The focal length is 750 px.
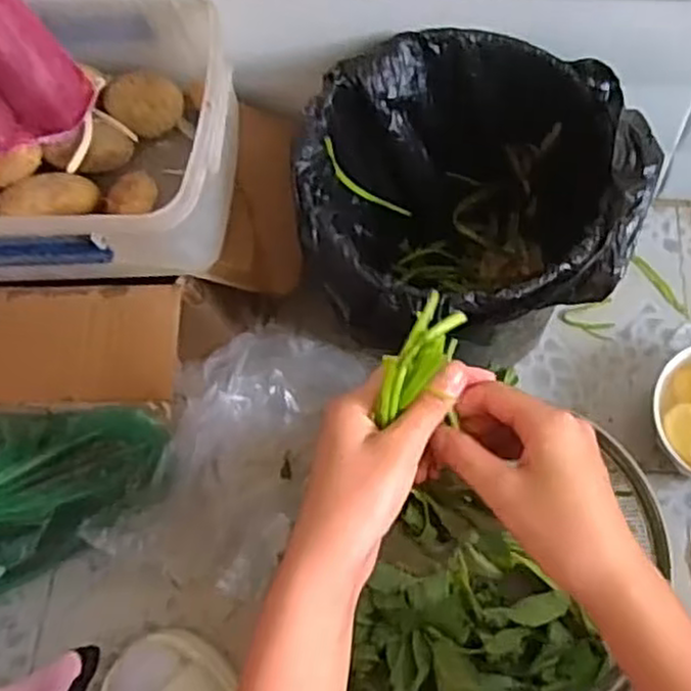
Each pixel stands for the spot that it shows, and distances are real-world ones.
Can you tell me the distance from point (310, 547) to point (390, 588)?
23.8cm

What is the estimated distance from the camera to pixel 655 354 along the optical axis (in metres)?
0.749

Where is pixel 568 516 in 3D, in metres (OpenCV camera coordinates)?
(0.106, 0.079, 0.339)

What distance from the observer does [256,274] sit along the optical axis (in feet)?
2.181

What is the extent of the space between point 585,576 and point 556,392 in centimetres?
44.1

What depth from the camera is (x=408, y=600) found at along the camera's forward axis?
1.913ft

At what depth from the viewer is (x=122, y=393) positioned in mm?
627

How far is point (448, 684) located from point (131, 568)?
1.056 feet

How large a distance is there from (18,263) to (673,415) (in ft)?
1.810

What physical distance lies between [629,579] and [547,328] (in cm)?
47.3

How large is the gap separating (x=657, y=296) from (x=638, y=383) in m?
0.104

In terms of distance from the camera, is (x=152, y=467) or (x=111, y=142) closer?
(x=111, y=142)

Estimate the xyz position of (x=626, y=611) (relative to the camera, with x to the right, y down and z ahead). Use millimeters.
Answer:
(125, 117, 319)

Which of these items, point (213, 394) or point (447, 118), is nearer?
point (447, 118)

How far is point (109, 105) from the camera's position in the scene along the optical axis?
0.648 metres

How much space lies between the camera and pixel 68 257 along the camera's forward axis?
0.587m

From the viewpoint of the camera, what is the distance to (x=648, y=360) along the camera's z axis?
0.748m

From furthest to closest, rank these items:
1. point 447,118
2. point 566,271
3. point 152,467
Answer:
point 152,467 → point 447,118 → point 566,271

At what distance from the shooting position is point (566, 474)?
34.6 centimetres

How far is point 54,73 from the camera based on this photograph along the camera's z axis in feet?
2.013

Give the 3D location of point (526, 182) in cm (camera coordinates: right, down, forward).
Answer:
(18.2, -16.0, 70.7)

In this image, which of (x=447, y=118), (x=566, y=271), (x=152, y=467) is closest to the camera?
(x=566, y=271)

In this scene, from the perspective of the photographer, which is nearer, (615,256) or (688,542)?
(615,256)
